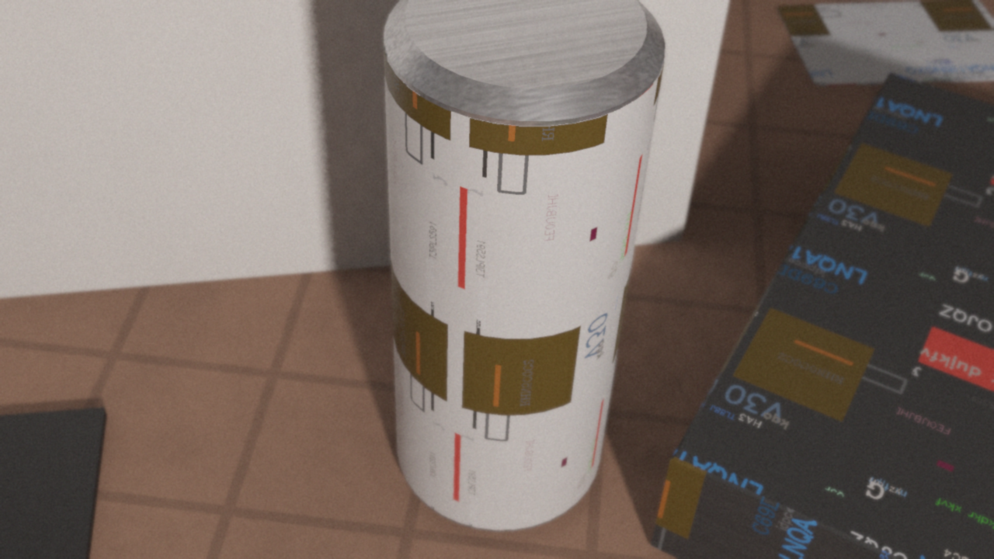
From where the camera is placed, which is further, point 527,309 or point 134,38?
point 134,38

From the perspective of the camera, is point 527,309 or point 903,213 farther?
point 903,213

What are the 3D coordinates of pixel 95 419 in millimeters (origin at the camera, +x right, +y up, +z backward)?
(-106, -37, -314)

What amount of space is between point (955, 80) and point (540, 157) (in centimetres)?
29.2

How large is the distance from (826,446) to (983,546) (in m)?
0.039

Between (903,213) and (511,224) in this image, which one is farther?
(903,213)

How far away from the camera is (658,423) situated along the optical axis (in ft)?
1.067

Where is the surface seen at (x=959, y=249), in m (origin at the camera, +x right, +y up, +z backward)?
(0.126, 0.008, -0.325)

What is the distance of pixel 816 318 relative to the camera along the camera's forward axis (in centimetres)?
30.5

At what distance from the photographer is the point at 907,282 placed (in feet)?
1.035

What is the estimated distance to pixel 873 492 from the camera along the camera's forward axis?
267mm

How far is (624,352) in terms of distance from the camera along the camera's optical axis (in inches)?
13.52

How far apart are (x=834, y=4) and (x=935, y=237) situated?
0.183m

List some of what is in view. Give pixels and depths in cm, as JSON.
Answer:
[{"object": "card", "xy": [892, 41], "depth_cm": 46.3}]

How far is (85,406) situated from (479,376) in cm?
12.8

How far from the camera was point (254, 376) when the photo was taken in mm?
332

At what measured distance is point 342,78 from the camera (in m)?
0.315

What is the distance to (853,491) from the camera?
26.7 cm
